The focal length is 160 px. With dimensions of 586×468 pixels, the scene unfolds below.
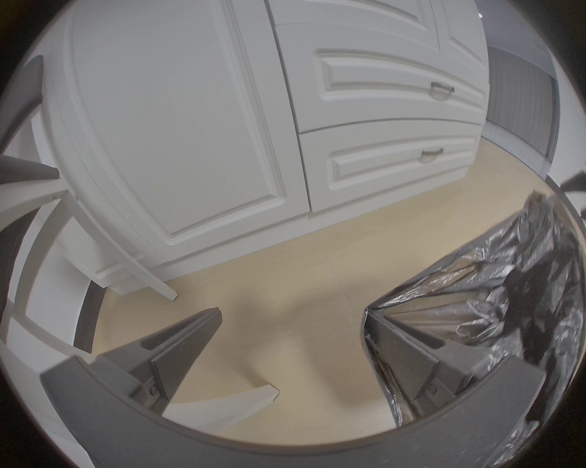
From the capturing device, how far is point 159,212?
268mm

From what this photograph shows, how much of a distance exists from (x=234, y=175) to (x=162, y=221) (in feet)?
0.635

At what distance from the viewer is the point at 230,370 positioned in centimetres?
24.1

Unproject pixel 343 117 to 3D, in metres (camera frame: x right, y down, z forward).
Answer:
(0.095, -0.214, 0.240)

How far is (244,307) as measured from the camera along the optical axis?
1.100 feet

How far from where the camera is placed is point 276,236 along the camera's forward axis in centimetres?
41.8

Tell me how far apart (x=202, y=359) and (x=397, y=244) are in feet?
1.764

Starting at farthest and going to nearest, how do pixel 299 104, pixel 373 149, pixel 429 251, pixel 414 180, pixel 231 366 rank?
pixel 414 180 > pixel 429 251 > pixel 373 149 > pixel 231 366 > pixel 299 104

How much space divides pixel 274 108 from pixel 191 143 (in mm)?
146

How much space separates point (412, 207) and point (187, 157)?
1.979 feet

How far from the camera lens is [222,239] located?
0.364m

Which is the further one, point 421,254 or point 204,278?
point 204,278

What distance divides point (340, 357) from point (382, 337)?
0.233m

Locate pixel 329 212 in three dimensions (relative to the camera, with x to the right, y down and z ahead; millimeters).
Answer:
(100, -58, 407)

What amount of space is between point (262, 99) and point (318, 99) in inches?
3.62

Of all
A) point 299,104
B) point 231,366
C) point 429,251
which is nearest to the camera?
point 299,104

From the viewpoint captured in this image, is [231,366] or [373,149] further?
[373,149]

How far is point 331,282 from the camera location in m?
0.338

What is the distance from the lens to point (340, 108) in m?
0.226

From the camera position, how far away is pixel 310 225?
0.423m

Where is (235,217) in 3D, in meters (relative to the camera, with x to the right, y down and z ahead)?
(-0.124, -0.038, 0.336)

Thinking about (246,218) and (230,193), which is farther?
(246,218)

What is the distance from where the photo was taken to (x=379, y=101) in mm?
223
